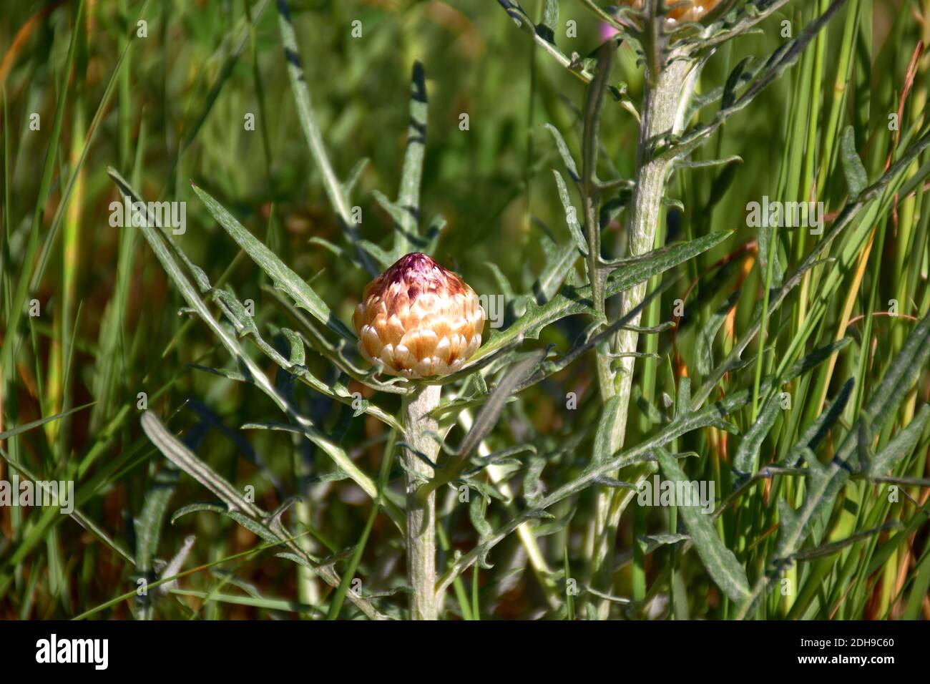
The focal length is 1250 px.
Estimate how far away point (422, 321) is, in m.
0.377
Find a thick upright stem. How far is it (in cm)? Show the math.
Pixel: (642, 241)
Edge pixels: (601, 613), (666, 64)
Size in the image = √((666 − 601)² + (613 − 64)²) = 553 px
True size ≈ 17.5 cm
Distance = focal length × true size ÷ size in the image = 1250 × 17.5 ÷ 553 = 39.6 cm
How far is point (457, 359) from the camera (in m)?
0.384
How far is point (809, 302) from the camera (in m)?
0.432
